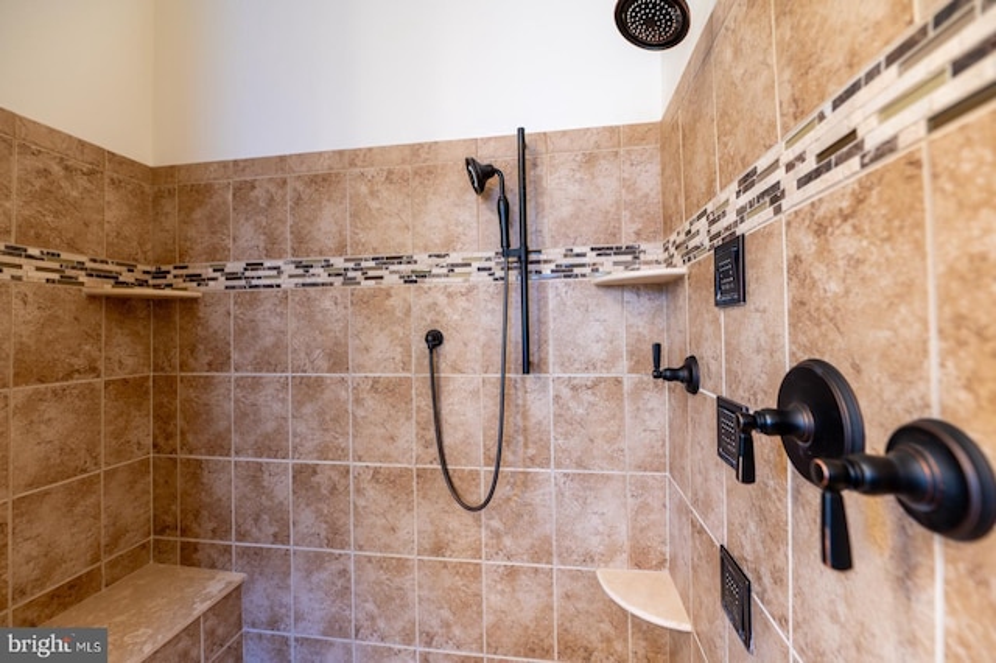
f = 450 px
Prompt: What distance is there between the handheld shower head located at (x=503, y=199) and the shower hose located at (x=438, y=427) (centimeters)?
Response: 64.3 cm

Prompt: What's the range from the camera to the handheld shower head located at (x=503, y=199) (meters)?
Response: 1.190 m

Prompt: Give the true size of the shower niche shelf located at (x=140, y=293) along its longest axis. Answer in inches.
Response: 12.8 in

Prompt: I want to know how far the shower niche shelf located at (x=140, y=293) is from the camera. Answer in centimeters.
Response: 124.5 cm

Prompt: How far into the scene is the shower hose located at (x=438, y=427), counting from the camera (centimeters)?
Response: 123.8 cm

